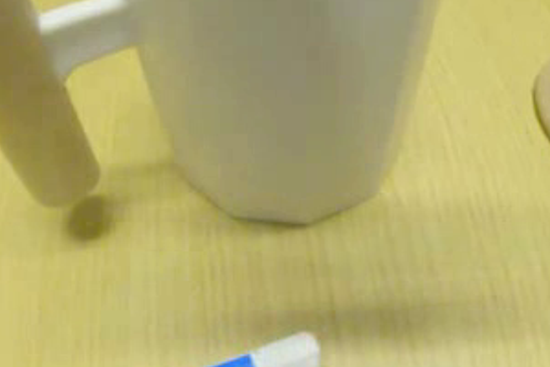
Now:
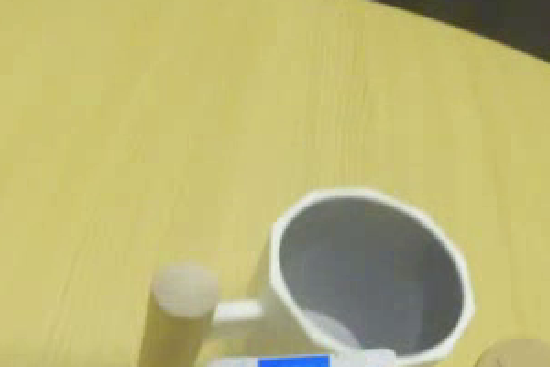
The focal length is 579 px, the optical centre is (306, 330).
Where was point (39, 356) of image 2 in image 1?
out of view
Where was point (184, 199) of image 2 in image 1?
hidden
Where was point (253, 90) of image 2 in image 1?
out of view
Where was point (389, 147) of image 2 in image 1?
out of view
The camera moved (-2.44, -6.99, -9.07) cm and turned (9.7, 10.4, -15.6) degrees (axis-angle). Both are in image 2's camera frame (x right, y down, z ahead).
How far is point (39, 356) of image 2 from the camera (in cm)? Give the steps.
In image 1: out of view, so can't triangulate
Depth ≈ 24.9 cm
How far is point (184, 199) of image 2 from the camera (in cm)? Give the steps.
In image 1: hidden, so can't triangulate
Depth ≈ 32.0 cm
